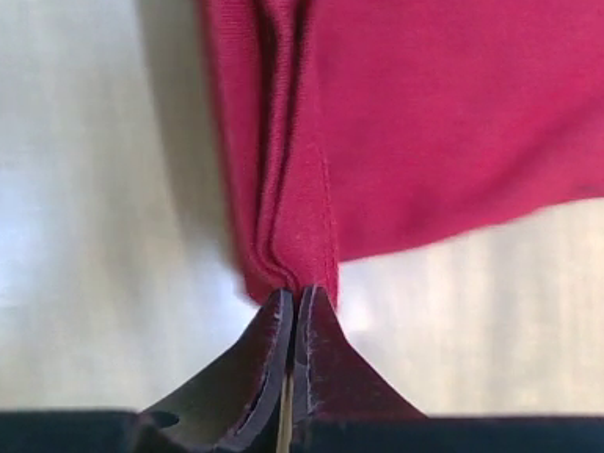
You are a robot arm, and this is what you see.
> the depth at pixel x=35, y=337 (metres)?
0.194 metres
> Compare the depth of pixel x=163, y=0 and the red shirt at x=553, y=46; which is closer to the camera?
Pixel x=163, y=0
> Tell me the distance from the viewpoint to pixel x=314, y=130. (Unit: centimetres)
19.0 centimetres
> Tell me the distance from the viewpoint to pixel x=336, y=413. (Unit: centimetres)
7.7 centimetres
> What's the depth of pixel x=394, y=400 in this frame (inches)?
3.3 inches
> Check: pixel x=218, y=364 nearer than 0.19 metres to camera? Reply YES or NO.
YES
